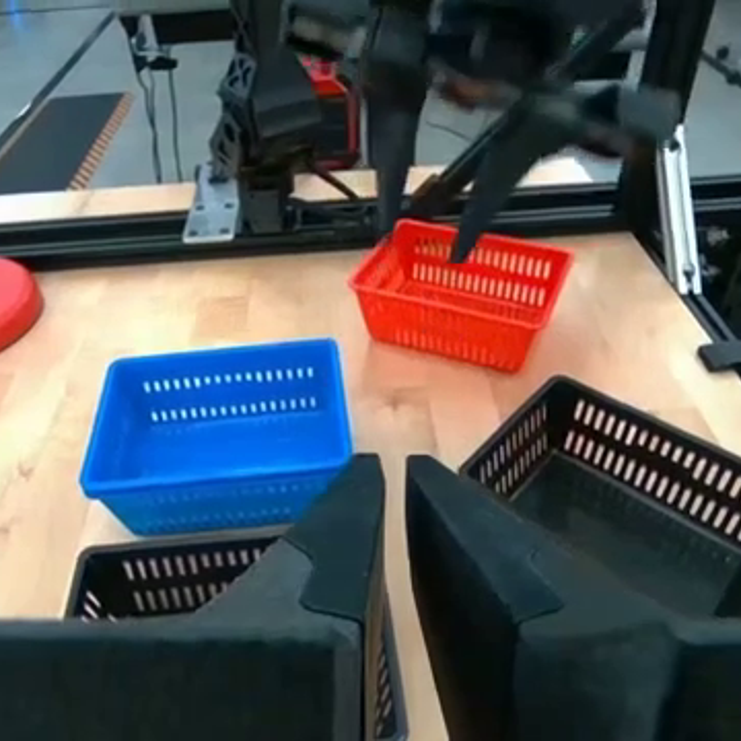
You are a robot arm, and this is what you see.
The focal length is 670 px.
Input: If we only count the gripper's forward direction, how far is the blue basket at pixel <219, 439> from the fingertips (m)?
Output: 0.328
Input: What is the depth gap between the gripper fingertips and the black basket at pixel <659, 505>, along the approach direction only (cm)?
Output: 25.8
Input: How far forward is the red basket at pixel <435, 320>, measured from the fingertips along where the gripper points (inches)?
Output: 15.2
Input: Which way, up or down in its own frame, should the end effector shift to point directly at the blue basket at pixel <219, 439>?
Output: down
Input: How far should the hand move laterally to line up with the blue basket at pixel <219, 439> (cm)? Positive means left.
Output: 9.1
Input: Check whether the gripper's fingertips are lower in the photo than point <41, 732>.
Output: no
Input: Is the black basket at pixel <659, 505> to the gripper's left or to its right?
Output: right
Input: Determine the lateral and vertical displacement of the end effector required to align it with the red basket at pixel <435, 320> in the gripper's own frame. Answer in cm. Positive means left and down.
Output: [-6.5, 7.5]
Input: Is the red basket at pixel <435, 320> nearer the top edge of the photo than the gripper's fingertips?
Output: yes
